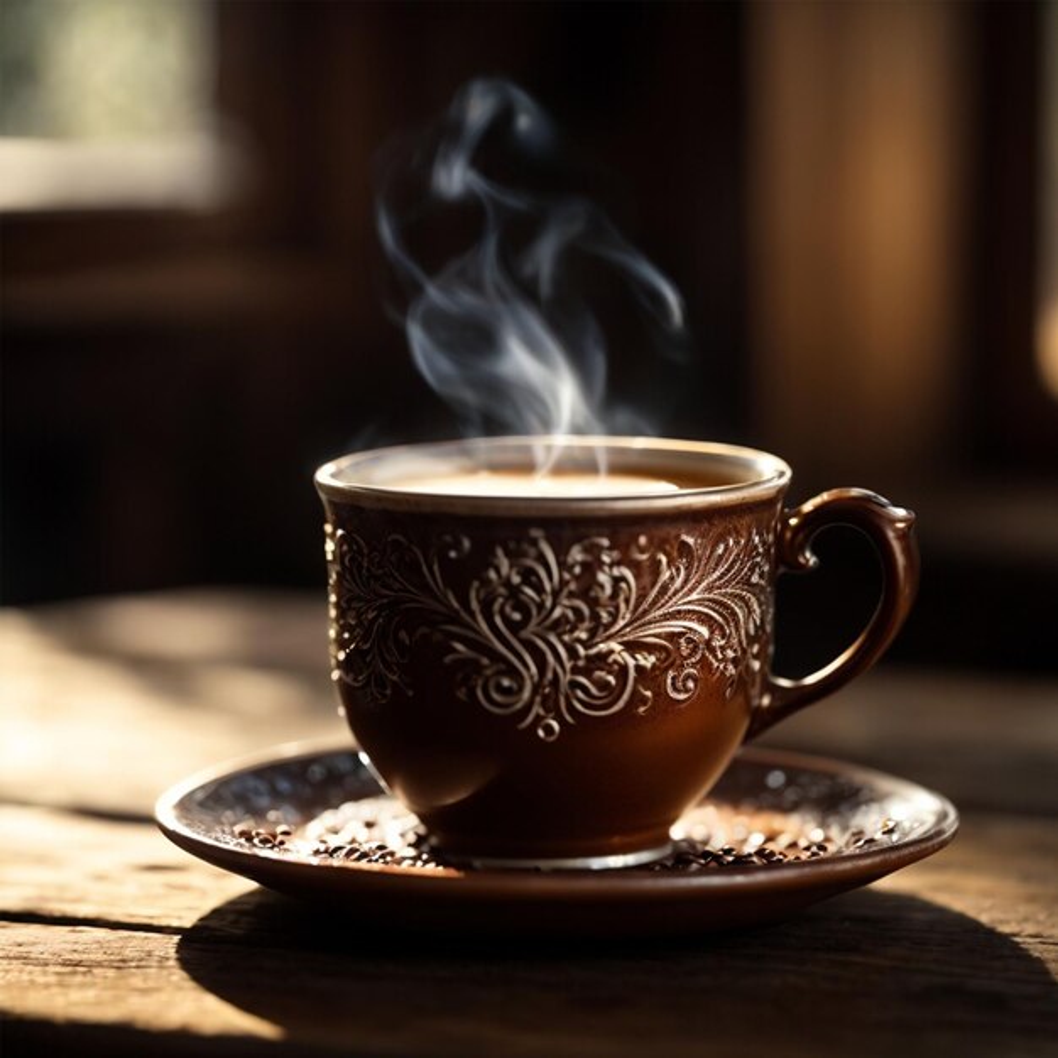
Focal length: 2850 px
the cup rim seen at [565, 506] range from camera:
498 mm.
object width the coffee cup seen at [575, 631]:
107 mm.
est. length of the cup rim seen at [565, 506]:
86 mm.
